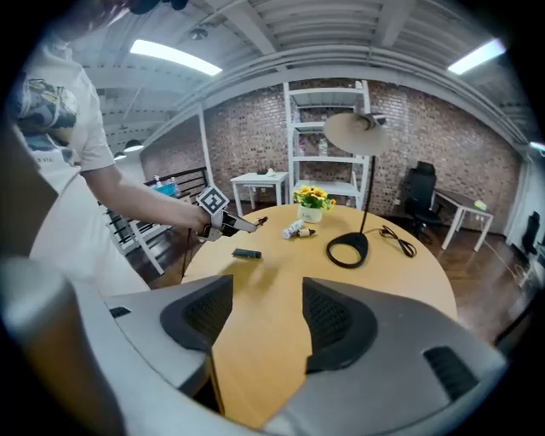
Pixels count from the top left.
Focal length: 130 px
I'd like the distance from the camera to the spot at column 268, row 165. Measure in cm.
247.1 centimeters

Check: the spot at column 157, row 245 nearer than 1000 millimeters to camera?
no

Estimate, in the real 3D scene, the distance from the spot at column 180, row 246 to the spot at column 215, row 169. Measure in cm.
210.5 centimeters

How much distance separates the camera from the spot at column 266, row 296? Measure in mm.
306 millimeters

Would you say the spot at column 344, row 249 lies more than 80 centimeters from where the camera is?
no

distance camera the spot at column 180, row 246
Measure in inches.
68.3 inches

